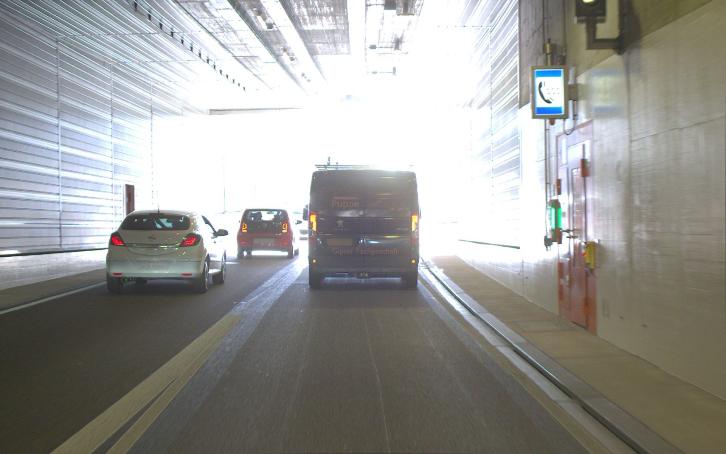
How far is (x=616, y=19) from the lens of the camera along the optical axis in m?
12.7

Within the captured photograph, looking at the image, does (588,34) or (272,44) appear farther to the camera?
(272,44)

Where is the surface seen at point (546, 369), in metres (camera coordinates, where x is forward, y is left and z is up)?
(12.14, -1.74, -1.37)

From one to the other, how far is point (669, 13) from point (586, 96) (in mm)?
4000

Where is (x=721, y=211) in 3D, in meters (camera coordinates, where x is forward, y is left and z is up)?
(9.91, -2.76, 0.08)

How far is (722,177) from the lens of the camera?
9.93 meters

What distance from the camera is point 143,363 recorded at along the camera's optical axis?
486 inches

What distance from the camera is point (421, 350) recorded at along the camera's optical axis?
1363 centimetres

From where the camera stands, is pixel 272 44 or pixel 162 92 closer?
pixel 272 44

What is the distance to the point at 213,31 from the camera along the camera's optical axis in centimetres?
2594

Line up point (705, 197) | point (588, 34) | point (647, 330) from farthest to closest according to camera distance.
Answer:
point (588, 34), point (647, 330), point (705, 197)

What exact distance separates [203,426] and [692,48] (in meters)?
5.09

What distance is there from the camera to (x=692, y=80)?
35.1 feet

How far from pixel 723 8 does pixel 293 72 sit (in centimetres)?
2435

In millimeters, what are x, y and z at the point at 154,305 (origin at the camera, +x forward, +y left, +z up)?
(19096, 3030, -1220)

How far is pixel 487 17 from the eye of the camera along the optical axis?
80.0 feet

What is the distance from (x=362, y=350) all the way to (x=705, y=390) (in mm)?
4171

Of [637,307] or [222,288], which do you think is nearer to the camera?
[637,307]

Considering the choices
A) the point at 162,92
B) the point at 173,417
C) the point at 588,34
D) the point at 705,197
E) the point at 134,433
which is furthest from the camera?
the point at 162,92

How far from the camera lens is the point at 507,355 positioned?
515 inches

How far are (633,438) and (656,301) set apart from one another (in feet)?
12.3

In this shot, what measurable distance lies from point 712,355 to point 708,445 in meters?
2.37

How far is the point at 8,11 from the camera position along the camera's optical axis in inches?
862
